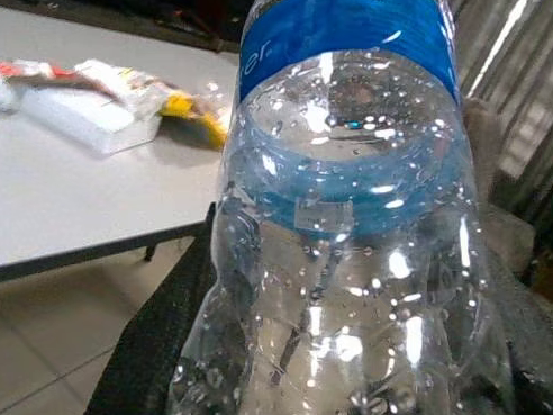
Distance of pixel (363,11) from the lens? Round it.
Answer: 8 cm.
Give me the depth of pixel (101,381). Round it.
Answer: 6 cm.
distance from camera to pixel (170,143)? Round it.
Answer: 62 cm.
